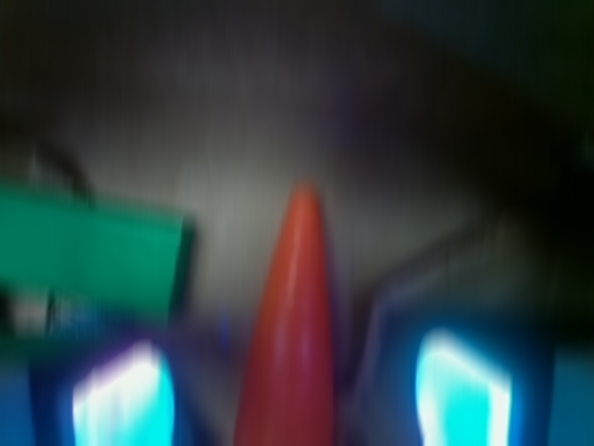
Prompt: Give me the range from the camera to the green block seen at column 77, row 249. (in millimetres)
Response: approx. 93mm

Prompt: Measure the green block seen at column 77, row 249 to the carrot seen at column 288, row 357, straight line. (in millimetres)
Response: approx. 70mm

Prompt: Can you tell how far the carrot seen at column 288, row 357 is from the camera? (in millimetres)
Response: approx. 84mm

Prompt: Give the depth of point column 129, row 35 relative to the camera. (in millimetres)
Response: approx. 103mm

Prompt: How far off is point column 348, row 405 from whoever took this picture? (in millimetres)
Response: approx. 98mm

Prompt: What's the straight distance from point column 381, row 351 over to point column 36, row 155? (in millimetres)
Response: approx. 127mm

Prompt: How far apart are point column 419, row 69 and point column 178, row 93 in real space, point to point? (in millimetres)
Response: approx. 77mm

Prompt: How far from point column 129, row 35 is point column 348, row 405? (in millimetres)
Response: approx. 138mm

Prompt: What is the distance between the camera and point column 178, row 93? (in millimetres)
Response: approx. 104mm

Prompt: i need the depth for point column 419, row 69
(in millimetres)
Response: approx. 105mm

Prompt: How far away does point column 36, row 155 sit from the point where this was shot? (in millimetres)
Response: approx. 98mm

